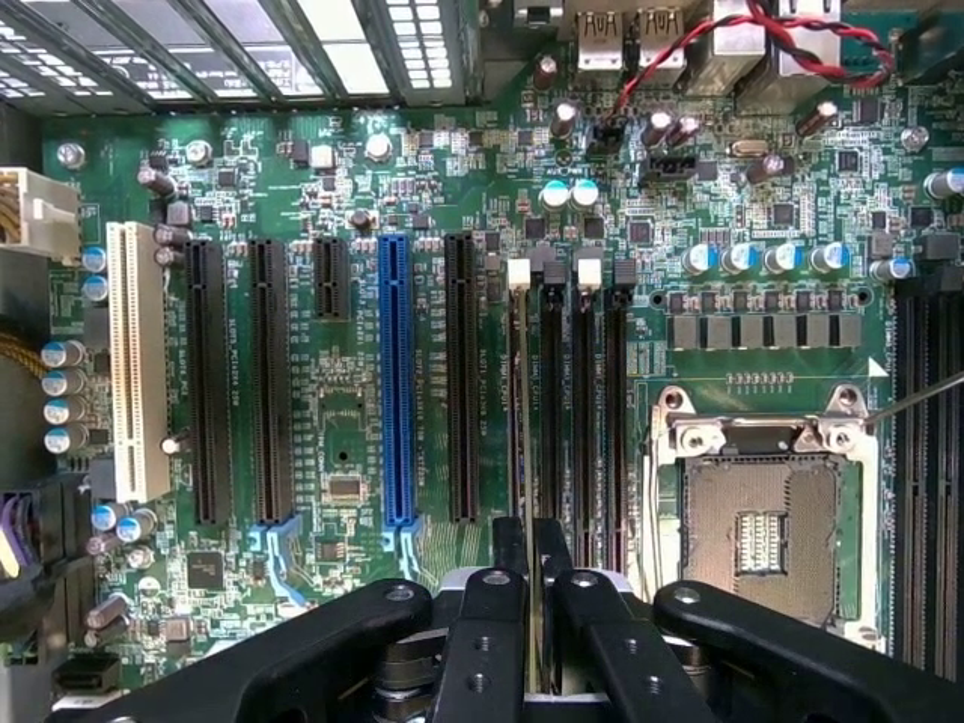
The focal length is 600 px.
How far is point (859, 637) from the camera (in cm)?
19.2
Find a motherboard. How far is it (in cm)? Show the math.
Position in the image: (377, 332)
Edge pixels: (44, 382), (897, 340)
Size in the image = sqrt((897 - 44)^2 + (382 - 340)^2) = 854 px
Real size: about 27.3 cm
Distance = focal length * real size / size in the image = 600 * 27.3 / 854 = 19.2 cm
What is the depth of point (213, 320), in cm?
18.8
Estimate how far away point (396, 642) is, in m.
0.098
